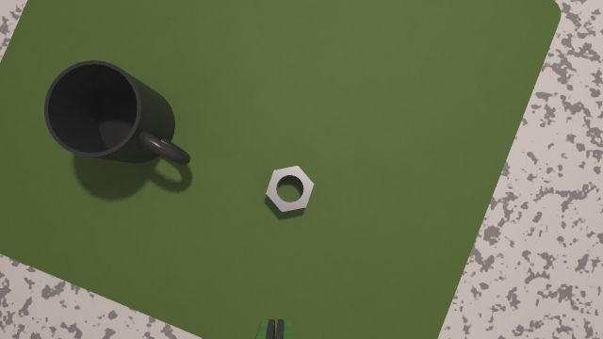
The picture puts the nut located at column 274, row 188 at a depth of 0.380 m.
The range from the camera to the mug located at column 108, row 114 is 0.402 m.
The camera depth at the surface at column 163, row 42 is 0.408 m.
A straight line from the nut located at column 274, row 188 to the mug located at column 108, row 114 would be 0.176 m long.
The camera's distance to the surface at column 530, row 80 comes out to 0.403 m.
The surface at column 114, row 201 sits 0.402 m from the camera.
